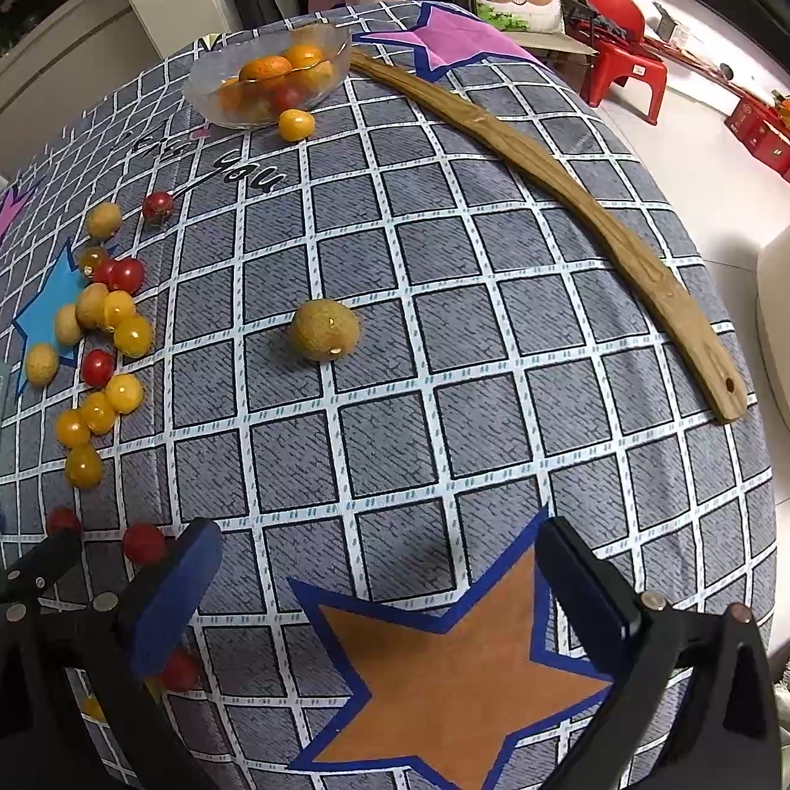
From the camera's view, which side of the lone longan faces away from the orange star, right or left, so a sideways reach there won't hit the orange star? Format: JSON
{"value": "left"}

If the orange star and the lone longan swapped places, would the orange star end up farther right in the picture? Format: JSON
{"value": "no"}

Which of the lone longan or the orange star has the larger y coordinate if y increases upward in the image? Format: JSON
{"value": "the lone longan"}

